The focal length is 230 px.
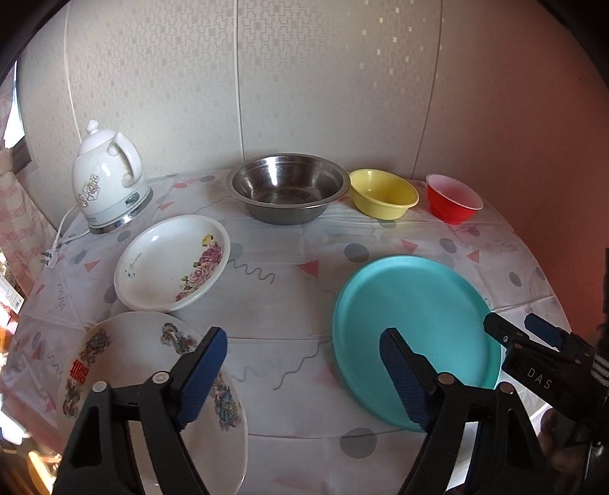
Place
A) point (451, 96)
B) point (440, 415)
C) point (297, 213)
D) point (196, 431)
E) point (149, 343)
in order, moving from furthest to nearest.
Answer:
point (451, 96), point (297, 213), point (149, 343), point (196, 431), point (440, 415)

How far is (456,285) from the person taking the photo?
0.252 m

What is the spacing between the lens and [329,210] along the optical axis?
0.346 m

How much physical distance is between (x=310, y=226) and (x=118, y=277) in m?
0.260

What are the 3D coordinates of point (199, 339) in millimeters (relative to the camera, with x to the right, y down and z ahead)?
(-82, 58, 167)

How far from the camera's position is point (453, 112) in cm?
36.7

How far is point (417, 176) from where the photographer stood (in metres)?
0.501

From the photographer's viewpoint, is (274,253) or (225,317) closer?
(225,317)

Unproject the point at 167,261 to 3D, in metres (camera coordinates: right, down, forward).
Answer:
(-0.174, -0.006, 0.265)

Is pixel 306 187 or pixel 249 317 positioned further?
pixel 306 187

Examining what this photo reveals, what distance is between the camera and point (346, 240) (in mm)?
300

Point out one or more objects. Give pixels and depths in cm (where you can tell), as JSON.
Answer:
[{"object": "smaller floral white plate", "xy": [171, 262], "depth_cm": 26.3}, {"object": "large patterned white plate", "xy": [139, 348], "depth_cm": 16.8}, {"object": "white electric kettle", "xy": [106, 183]}, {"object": "red bowl", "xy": [453, 196]}, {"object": "yellow bowl", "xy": [383, 192], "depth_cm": 37.5}, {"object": "teal plate", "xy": [414, 335], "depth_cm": 21.0}]

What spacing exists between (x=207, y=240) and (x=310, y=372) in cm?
20.4

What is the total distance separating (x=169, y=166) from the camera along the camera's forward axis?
41.0cm

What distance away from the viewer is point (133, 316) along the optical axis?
172 millimetres

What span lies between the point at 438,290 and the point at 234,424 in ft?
0.835

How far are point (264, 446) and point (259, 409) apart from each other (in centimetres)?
3.3

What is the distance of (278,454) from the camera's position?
0.448ft
